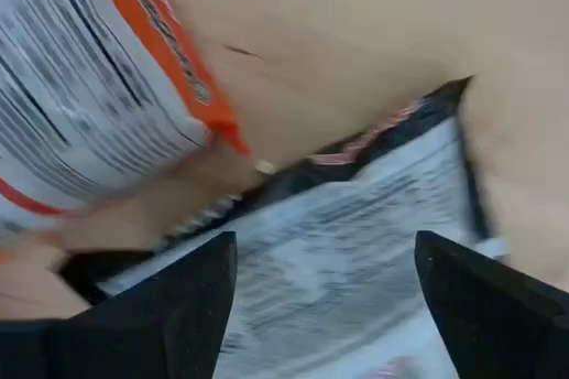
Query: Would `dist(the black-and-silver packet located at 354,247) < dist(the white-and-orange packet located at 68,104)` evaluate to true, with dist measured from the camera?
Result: No.
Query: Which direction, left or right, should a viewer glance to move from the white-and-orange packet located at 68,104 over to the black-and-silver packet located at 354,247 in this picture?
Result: Right.
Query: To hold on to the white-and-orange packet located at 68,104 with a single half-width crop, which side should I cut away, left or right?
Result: Right.
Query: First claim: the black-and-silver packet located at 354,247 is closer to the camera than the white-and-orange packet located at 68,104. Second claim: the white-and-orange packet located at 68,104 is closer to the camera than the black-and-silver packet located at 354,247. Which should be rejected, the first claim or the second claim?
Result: The first claim.
